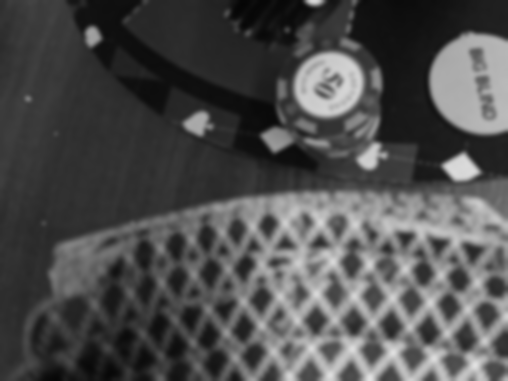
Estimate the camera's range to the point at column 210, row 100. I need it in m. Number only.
0.258
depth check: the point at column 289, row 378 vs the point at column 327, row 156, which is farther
point at column 327, row 156
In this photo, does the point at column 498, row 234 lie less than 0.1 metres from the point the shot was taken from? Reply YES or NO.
YES.
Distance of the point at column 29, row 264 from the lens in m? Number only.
0.277
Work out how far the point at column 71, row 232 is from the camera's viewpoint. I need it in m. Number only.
0.272
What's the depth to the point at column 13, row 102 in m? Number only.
0.305
